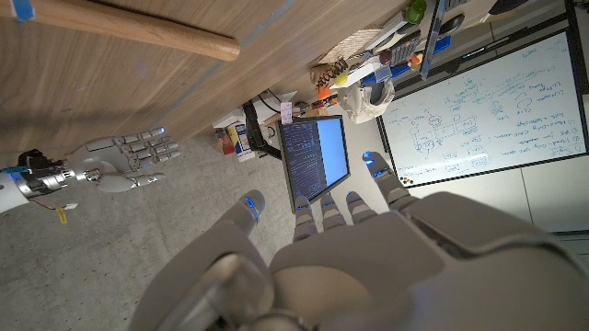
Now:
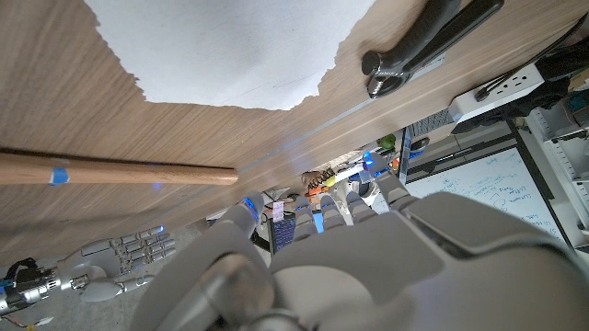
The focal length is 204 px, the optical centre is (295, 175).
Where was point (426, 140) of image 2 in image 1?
[460, 18]
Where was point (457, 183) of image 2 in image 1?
[482, 84]
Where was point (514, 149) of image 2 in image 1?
[562, 34]
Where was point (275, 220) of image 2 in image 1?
[284, 122]
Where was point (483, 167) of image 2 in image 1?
[517, 62]
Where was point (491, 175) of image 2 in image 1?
[524, 70]
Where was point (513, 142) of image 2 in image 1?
[563, 24]
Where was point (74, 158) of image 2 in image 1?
out of view
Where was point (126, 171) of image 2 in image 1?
[103, 12]
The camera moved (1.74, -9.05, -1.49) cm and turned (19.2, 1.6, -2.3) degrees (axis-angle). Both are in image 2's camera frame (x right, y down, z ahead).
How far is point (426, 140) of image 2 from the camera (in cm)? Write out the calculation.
Match in image 1: (460, 18)
Lens distortion: small, but non-square pixels can throw off triangulation
Estimated depth ≈ 96.6 cm
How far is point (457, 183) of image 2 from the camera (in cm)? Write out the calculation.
Match in image 1: (482, 84)
Lens distortion: small, but non-square pixels can throw off triangulation
Estimated depth ≈ 163.9 cm
